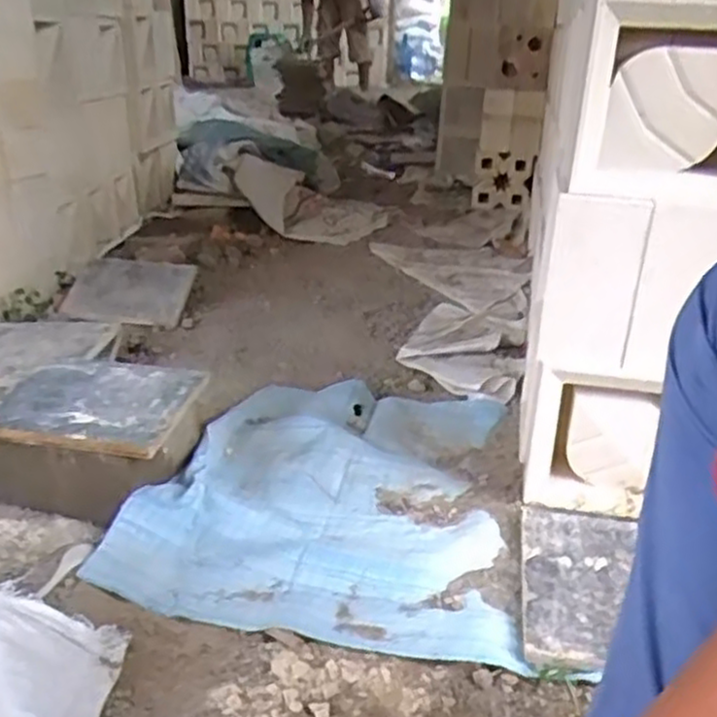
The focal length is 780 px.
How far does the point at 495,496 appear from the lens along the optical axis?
41.72 inches

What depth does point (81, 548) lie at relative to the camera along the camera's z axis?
91.8cm

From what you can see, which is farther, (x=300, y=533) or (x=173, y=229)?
(x=173, y=229)

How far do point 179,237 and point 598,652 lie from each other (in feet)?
5.89

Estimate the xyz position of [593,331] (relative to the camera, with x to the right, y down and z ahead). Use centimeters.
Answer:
(28.6, -3.2, 95.0)

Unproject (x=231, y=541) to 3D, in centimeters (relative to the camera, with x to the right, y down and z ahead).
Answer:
(-15.5, 22.4, 94.8)

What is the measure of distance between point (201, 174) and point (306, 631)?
2.23 meters

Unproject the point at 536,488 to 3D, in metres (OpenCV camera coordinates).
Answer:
(0.242, 0.176, 1.051)

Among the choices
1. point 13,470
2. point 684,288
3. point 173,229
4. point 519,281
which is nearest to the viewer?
point 684,288

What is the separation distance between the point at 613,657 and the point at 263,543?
491mm

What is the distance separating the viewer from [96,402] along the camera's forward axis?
3.451 feet

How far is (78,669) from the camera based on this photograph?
74.3cm

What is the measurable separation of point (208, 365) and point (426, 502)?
0.59 metres

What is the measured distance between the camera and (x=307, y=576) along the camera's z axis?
898mm

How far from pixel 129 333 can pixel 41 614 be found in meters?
0.88

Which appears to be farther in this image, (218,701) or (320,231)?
(320,231)

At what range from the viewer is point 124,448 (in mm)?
949

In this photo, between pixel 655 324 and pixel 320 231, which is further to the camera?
pixel 320 231

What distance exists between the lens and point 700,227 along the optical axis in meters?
0.90

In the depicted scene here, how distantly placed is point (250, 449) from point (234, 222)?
4.637 feet

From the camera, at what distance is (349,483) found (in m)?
1.10

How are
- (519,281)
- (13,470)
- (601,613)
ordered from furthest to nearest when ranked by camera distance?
(519,281) → (13,470) → (601,613)

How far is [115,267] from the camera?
1.79 metres
